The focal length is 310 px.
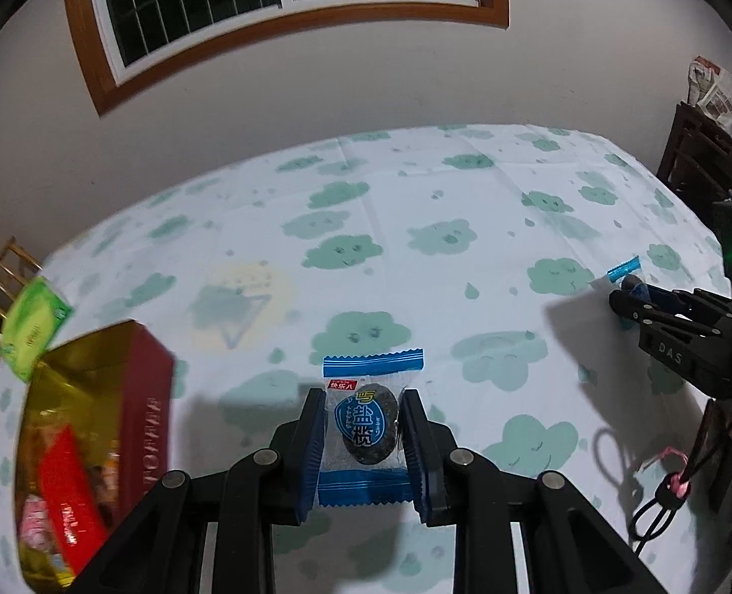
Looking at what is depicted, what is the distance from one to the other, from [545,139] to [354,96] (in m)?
0.75

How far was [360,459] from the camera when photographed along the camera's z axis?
95 mm

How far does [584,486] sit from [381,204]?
0.30 metres

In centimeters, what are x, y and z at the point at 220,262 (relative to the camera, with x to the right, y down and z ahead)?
(-14.3, -3.6, 28.2)

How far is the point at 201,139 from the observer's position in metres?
0.91

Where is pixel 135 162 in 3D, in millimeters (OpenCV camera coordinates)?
(-881, -541, 871)

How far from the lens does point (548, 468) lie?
0.450 feet

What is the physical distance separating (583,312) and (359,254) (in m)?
0.19

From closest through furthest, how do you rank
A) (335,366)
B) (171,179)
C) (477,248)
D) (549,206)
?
(335,366)
(477,248)
(549,206)
(171,179)

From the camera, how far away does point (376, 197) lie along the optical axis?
0.32 meters

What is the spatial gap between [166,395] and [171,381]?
0.052 ft

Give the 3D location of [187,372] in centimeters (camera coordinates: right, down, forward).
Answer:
(-13.7, 5.6, 20.5)

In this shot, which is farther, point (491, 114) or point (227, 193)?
point (491, 114)

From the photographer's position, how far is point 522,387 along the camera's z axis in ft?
0.57

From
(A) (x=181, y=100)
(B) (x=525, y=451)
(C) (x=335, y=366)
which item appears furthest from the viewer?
(A) (x=181, y=100)

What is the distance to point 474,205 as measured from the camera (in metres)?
0.30

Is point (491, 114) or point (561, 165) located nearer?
point (561, 165)

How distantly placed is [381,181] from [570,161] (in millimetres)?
306

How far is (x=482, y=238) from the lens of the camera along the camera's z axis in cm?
26.3

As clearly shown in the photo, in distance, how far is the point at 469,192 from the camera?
1.032ft

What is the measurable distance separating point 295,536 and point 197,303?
208 mm

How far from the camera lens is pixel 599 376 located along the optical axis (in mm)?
167

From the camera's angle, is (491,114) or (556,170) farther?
(491,114)
